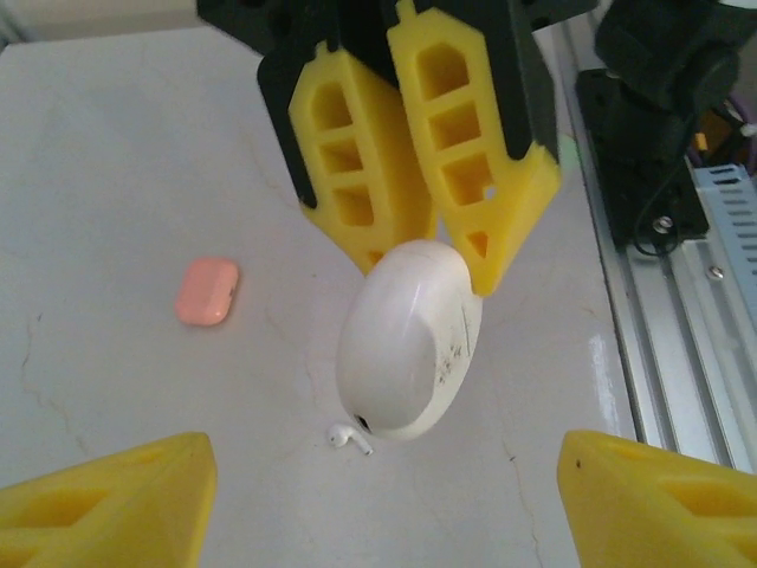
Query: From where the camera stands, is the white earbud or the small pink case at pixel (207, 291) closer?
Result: the white earbud
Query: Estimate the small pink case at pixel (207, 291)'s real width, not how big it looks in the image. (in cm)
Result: 4.4cm
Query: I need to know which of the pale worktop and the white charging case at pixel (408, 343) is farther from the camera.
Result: the pale worktop
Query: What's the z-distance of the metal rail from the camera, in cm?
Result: 32.3cm
